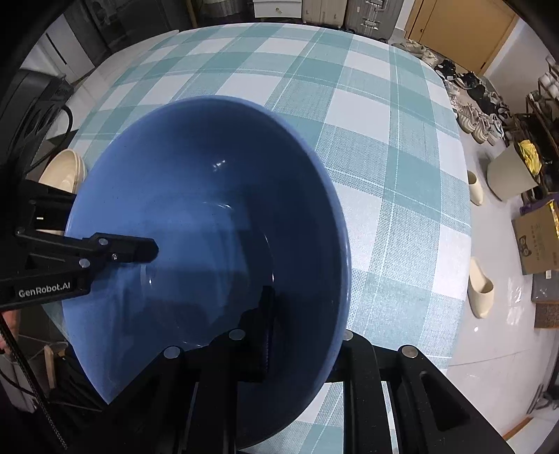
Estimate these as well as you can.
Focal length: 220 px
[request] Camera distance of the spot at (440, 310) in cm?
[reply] about 16.7cm
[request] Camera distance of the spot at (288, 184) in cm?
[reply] about 10.2cm
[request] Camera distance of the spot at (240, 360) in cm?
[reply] about 7.1cm
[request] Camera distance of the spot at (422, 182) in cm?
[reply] about 19.7cm
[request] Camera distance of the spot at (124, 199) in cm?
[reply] about 12.0cm
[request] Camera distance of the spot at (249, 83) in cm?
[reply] about 22.8cm
